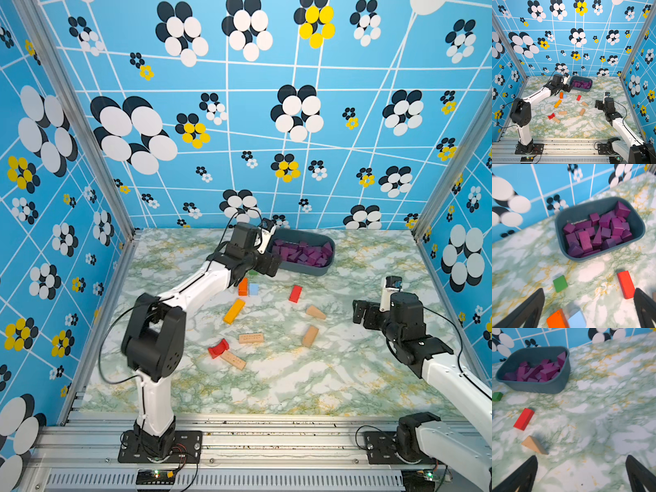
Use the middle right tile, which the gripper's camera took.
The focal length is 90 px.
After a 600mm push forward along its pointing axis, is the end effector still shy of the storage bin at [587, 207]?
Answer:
No
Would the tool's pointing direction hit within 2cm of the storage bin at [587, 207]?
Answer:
No
